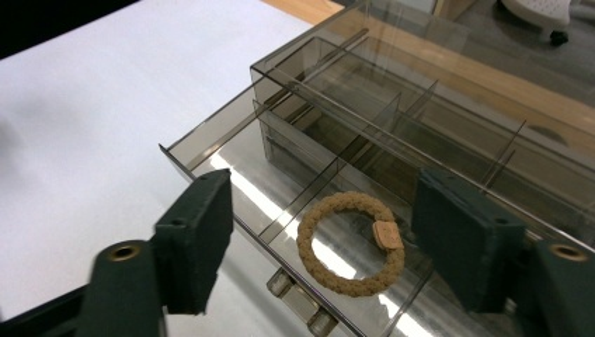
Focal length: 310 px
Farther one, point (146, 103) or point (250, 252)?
Point (146, 103).
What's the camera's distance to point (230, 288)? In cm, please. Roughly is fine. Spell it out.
Twenty-two centimetres.
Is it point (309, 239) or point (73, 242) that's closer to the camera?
Point (309, 239).
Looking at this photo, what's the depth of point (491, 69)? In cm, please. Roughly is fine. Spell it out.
Twenty-three centimetres.
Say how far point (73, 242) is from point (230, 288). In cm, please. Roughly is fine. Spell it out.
Fourteen centimetres.
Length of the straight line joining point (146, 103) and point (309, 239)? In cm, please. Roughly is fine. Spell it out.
Twenty-seven centimetres.
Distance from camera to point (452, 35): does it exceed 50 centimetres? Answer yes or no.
No.
